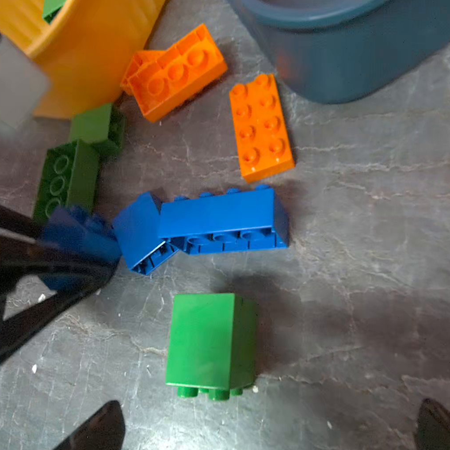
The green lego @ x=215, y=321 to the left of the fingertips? Yes
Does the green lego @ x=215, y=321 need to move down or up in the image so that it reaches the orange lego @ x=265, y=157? Up
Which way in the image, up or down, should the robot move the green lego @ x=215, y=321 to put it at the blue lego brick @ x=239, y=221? Up
